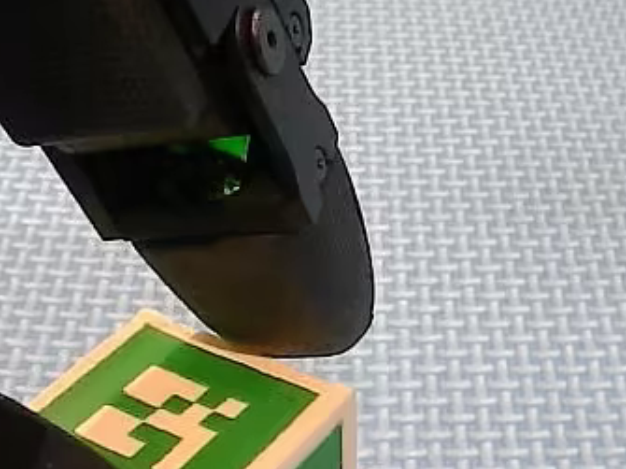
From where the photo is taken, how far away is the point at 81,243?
22.9 cm

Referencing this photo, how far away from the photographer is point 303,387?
14.9 cm

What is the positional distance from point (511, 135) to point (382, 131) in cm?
2.7

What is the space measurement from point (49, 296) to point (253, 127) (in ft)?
0.338

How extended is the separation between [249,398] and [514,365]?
0.071 m

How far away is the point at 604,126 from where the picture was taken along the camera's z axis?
0.263m

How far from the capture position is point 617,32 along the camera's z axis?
0.978 feet

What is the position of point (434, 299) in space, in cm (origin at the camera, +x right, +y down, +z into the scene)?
(2.1, 1.1, 21.7)

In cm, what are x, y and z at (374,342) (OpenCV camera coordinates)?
(1.0, 1.8, 20.9)

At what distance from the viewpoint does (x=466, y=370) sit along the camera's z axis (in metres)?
0.203

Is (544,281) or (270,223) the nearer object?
(270,223)

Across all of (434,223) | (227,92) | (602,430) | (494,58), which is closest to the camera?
(227,92)

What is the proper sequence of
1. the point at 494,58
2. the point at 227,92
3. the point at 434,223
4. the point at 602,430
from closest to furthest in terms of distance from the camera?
1. the point at 227,92
2. the point at 602,430
3. the point at 434,223
4. the point at 494,58

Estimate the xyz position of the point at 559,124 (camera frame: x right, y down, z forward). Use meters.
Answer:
(0.053, -0.023, 0.264)

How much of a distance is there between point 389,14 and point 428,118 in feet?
0.157

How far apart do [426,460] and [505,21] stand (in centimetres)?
14.4

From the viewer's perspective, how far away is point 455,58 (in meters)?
0.285

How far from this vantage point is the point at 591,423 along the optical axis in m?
0.194

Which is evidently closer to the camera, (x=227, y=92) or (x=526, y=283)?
(x=227, y=92)

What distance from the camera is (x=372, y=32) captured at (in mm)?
294

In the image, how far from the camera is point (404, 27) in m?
0.297

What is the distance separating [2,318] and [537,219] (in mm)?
99
